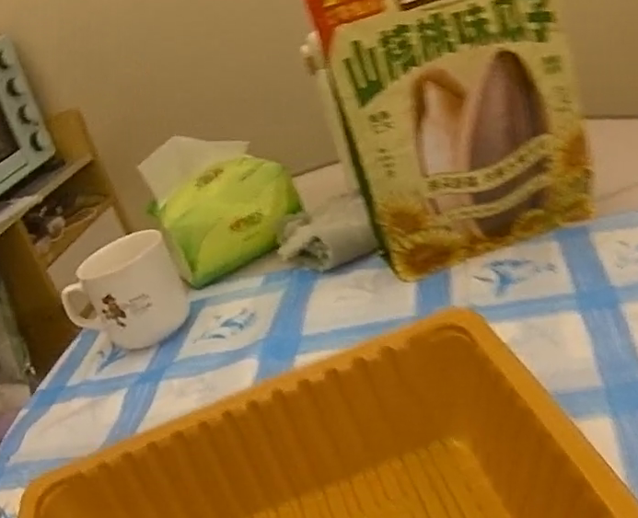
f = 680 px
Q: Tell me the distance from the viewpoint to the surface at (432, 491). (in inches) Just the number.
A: 13.4
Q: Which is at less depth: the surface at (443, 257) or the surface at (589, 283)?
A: surface at (589, 283)
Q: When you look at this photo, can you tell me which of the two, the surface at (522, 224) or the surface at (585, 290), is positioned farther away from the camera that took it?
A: surface at (522, 224)
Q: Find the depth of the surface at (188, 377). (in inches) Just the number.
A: 20.8
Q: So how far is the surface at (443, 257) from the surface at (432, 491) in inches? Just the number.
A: 9.9
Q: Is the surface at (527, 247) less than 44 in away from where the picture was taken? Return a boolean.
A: True
